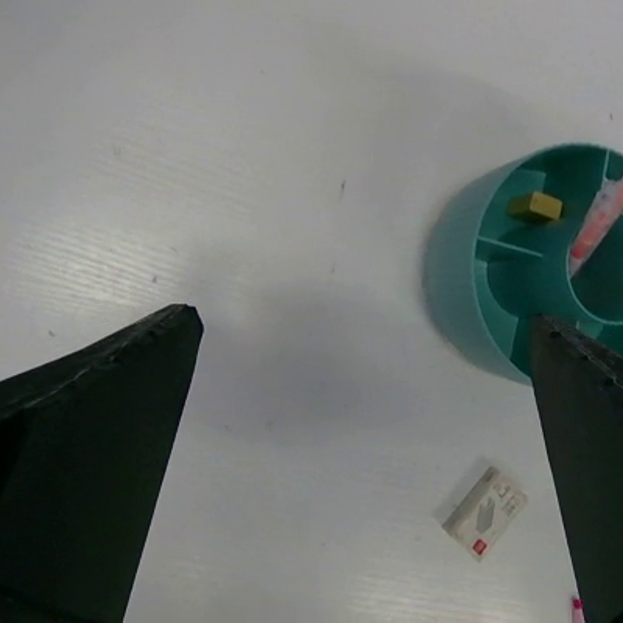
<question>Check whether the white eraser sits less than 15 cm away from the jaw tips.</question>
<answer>no</answer>
